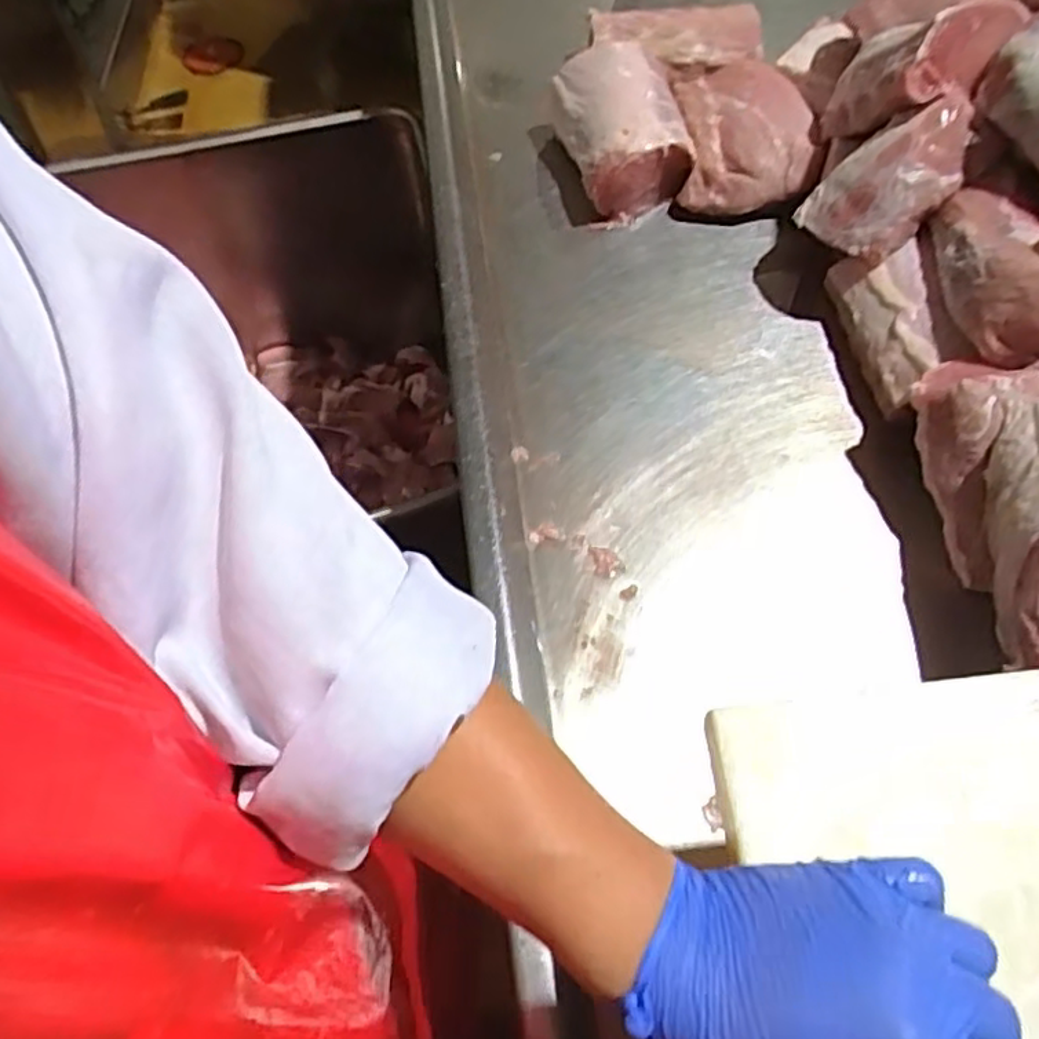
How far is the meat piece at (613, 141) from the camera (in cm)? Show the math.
Edges: (581, 50), (659, 206)
True size ≈ 17.2 cm
Apparent size = √((659 − 581)² + (206 − 50)²) = 174 px
Focal length ≈ 830 px
Distance from the camera = focal length × true size / apparent size = 830 × 17.2 / 174 = 82.0 cm
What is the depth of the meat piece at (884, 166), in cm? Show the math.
Edges: (823, 243), (971, 103)
True size ≈ 16.7 cm
Apparent size = √((971 − 823)² + (243 − 103)²) = 204 px
Distance from the camera = focal length × true size / apparent size = 830 × 16.7 / 204 = 67.9 cm
